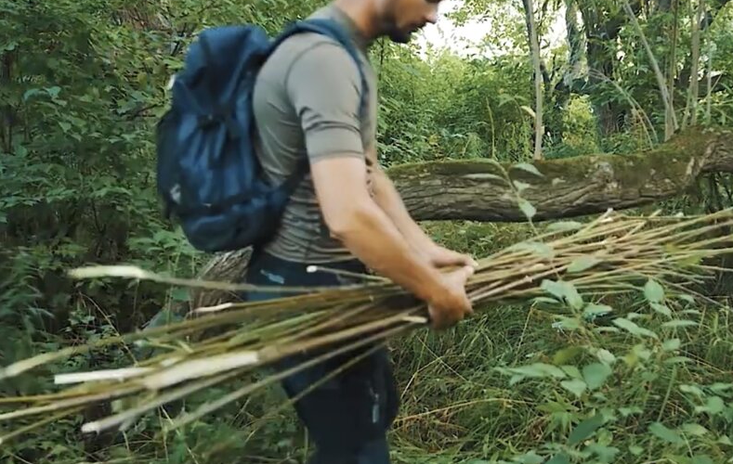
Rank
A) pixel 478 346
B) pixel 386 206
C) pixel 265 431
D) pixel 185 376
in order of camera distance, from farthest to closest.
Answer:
pixel 478 346 → pixel 265 431 → pixel 386 206 → pixel 185 376

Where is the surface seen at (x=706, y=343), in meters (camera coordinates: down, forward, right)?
(0.54, 3.70, 1.63)

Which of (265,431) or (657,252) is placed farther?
(265,431)

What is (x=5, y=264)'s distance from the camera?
350 cm

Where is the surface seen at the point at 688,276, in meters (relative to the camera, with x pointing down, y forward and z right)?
(0.15, 2.65, 1.10)

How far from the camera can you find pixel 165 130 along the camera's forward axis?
1.98 metres

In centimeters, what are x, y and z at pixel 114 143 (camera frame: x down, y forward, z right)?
(-41, 380, -115)

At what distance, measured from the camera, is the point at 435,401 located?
3.46 m

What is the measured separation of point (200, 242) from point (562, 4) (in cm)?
506

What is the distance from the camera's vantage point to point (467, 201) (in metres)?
3.90

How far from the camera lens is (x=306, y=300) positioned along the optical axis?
6.16ft

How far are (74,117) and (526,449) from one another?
7.94 ft

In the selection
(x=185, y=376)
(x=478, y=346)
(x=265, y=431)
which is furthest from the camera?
(x=478, y=346)

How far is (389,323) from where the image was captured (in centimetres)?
188

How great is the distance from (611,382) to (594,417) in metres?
1.24

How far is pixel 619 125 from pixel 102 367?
579 cm

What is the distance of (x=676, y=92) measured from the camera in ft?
19.2

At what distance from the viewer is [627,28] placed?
5.54m

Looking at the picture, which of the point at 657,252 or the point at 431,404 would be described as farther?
the point at 431,404

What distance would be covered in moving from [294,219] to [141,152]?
2311 millimetres

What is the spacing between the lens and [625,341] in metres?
3.62

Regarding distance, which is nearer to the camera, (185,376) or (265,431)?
(185,376)

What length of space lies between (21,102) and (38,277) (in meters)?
0.93
